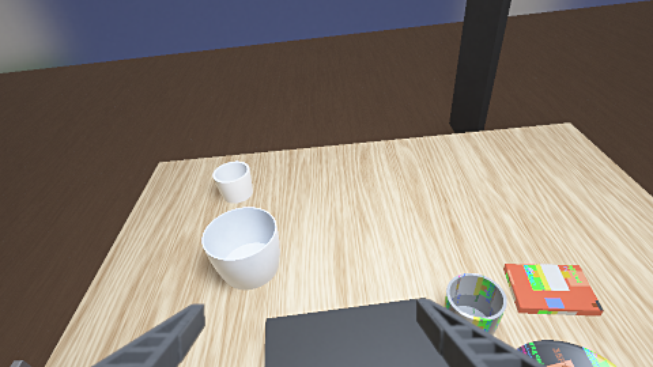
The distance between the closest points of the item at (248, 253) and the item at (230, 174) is 113 mm.
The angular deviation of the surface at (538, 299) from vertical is 90 degrees.
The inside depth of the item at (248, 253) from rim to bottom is 70 mm.
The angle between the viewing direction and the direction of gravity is 53 degrees.
